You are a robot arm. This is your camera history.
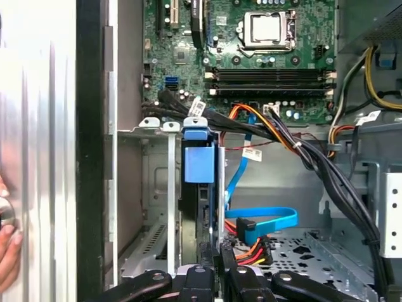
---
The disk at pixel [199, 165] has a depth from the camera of 7.3 in.
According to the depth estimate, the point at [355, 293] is 8.0 in from the camera.
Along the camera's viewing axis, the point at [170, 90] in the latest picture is 12.6 in out.
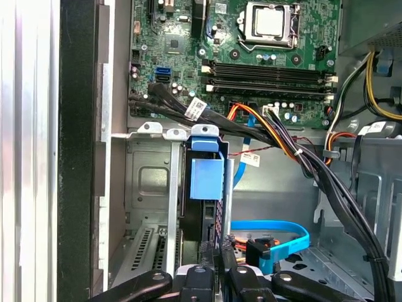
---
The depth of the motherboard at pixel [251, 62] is 11.7 in.
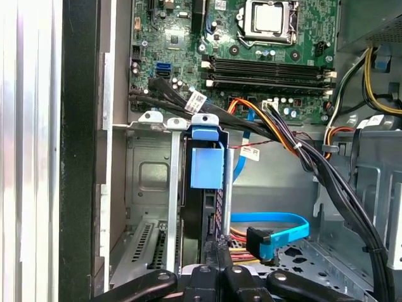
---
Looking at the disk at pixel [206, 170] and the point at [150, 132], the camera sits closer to the disk at pixel [206, 170].
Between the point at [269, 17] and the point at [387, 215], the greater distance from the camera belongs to the point at [269, 17].
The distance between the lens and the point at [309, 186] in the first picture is 13.3 in.
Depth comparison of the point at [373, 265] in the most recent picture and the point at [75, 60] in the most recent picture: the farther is the point at [373, 265] in the most recent picture.
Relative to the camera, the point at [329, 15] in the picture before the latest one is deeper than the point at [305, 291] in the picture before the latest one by 8.1 in.
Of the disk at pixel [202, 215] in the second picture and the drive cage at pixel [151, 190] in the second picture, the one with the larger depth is the drive cage.
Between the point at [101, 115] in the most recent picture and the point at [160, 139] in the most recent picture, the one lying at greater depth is the point at [160, 139] in the most recent picture.
